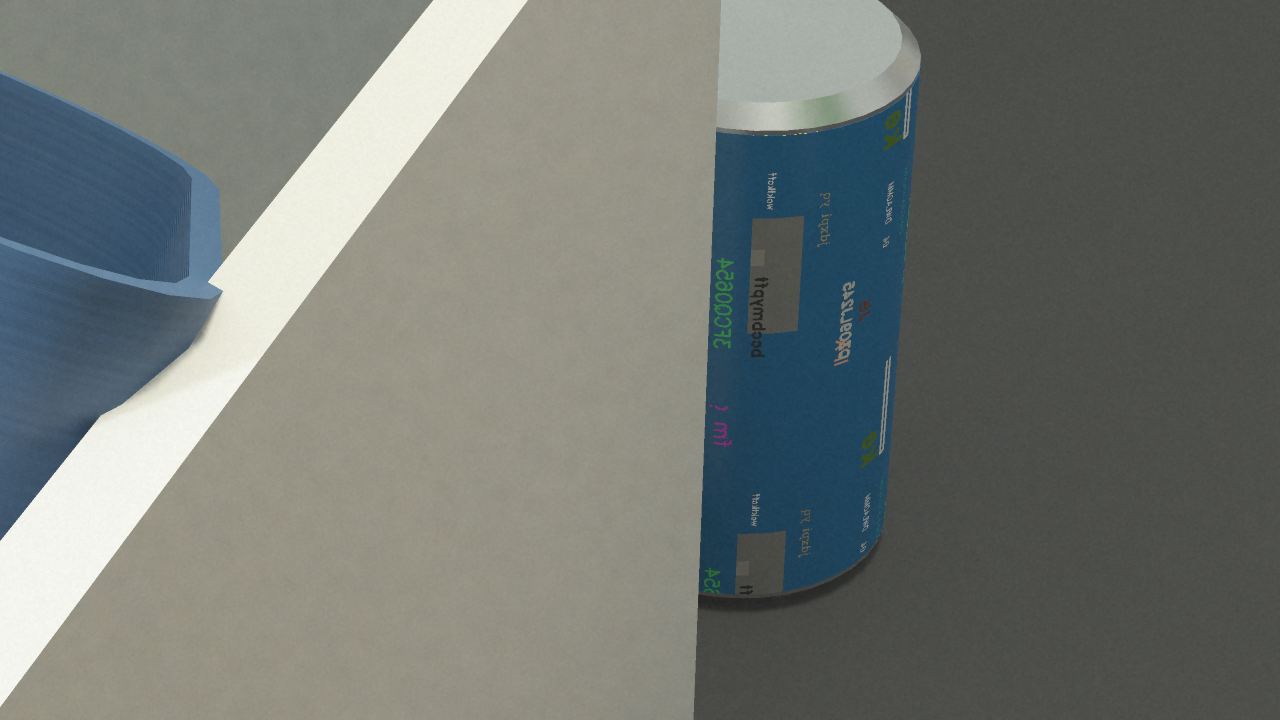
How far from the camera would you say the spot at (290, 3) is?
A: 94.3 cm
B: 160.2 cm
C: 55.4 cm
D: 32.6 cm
C: 55.4 cm
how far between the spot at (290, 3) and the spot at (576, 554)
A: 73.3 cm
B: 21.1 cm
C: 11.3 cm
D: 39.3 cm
C: 11.3 cm
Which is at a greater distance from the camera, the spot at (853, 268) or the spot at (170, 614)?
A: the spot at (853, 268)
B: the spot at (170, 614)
A: the spot at (853, 268)
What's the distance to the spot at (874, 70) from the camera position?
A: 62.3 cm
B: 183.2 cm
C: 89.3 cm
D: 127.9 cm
A: 62.3 cm
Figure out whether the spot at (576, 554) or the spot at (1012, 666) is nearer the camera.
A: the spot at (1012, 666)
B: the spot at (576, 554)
B: the spot at (576, 554)
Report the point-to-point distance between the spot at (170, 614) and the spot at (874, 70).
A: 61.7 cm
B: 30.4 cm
B: 30.4 cm
